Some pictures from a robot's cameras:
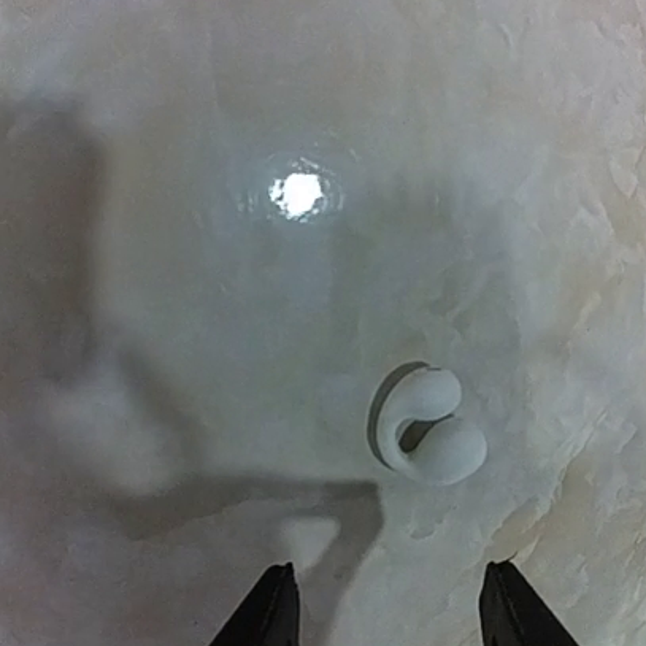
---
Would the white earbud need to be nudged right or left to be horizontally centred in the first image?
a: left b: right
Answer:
a
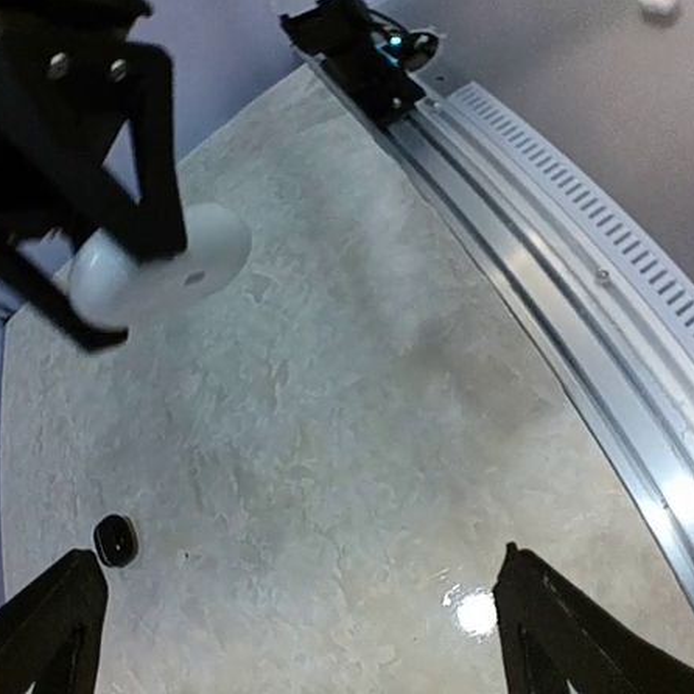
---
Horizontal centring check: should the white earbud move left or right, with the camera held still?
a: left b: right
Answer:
b
